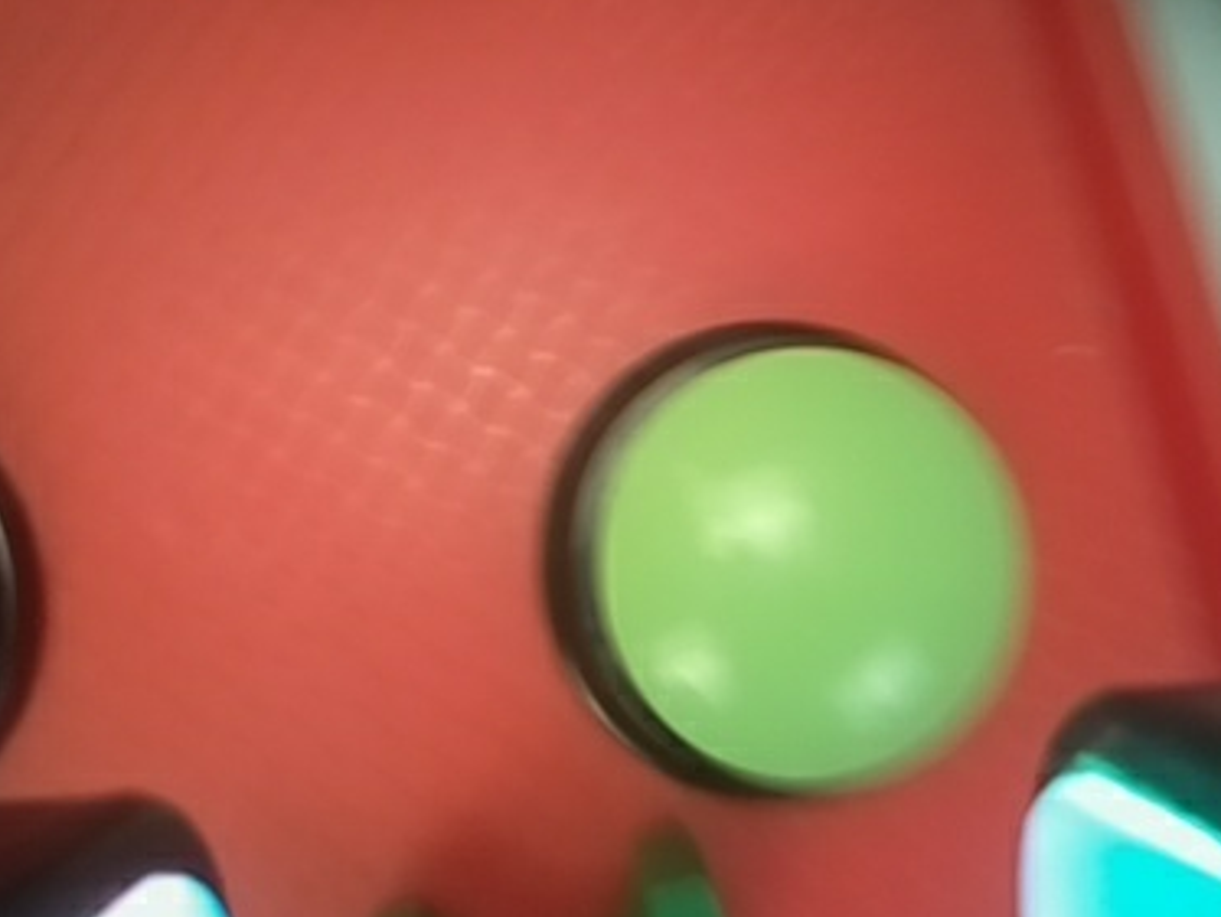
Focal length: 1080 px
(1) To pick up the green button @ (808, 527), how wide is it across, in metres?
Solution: 0.072 metres wide.
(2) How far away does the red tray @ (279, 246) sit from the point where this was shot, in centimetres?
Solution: Around 20.6 centimetres.
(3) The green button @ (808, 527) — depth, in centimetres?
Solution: It's about 17.5 centimetres away.
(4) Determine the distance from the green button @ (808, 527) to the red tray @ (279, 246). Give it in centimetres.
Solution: Roughly 11.5 centimetres.
